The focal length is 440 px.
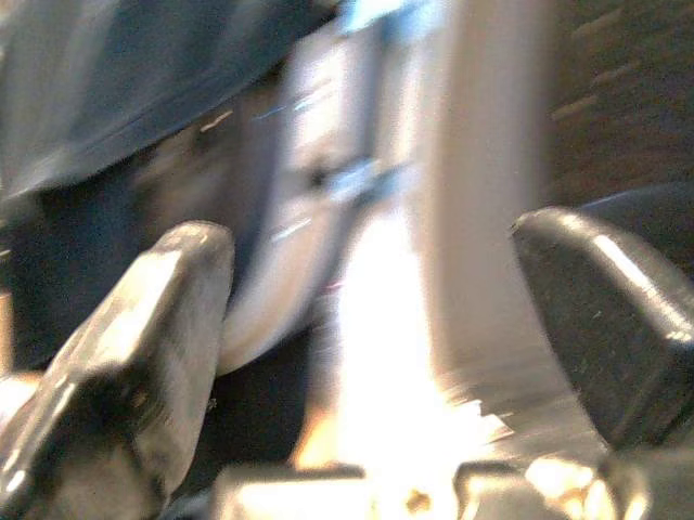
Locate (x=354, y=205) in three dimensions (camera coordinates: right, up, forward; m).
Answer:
(0.006, 0.031, 0.275)

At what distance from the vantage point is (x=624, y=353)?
0.222ft

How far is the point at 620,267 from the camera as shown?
0.226ft

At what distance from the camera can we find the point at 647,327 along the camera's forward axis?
0.062 meters

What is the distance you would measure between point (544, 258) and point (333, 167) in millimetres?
196

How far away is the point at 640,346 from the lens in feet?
0.208

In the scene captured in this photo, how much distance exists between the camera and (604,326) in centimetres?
7.2

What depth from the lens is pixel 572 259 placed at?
0.081m

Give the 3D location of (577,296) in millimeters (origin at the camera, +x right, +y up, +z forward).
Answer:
(43, -8, 80)

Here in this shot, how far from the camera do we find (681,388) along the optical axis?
58 millimetres

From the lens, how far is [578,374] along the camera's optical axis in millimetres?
81

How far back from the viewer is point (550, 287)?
0.090 meters

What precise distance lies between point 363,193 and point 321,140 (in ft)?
0.137

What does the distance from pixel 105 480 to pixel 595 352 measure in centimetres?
8.0

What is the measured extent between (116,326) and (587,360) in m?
0.078

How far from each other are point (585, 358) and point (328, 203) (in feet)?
0.701

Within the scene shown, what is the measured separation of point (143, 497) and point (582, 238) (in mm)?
85

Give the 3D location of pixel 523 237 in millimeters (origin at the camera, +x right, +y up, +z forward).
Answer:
(41, 4, 100)
